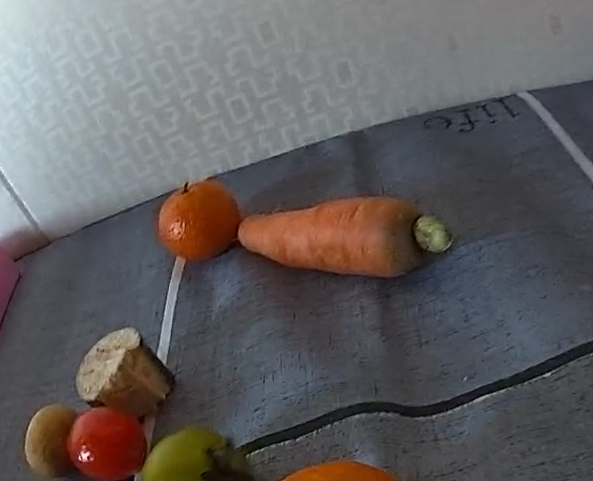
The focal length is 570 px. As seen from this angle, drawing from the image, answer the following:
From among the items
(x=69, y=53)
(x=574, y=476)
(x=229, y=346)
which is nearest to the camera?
(x=574, y=476)

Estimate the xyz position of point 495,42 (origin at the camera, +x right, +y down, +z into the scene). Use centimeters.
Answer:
(10.8, -11.7, 29.6)

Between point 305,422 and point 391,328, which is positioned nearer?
point 305,422

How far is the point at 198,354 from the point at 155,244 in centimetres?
10.3

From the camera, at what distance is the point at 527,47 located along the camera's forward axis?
11.64 inches

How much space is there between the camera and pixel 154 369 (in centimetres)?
20.3

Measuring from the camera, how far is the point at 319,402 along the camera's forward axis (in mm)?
173

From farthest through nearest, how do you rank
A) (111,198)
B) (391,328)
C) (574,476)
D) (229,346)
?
(111,198), (229,346), (391,328), (574,476)

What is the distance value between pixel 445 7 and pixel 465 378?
0.700 ft

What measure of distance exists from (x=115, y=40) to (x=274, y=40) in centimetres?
8.8

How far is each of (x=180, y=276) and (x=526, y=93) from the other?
21.4 centimetres

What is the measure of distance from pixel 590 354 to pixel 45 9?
314mm

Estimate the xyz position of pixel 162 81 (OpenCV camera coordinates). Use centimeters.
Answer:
(-7.7, -9.4, 31.4)

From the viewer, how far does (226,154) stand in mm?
341

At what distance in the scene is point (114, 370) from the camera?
0.630ft

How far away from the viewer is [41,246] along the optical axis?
0.378m

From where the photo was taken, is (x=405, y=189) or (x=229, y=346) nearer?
(x=229, y=346)

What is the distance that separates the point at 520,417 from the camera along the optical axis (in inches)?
5.64

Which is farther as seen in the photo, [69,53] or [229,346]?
[69,53]

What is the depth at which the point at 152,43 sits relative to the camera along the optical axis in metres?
0.301

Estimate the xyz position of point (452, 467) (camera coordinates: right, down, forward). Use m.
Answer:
(0.042, 0.060, 0.139)

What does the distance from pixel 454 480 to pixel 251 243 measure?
145mm

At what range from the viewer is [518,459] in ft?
0.436
